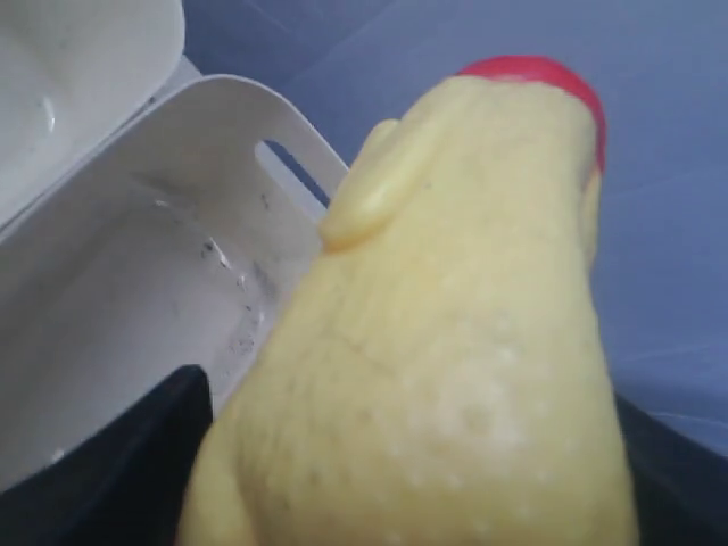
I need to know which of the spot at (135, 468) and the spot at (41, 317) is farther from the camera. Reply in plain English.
The spot at (41, 317), it's more distant.
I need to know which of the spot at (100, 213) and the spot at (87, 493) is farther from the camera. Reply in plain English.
The spot at (100, 213), it's more distant.
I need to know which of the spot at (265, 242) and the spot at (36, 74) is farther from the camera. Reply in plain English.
The spot at (265, 242), it's more distant.
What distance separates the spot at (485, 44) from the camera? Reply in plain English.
The camera is 45.7 cm from the spot at (485, 44).
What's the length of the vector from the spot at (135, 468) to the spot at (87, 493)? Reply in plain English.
1.2 cm
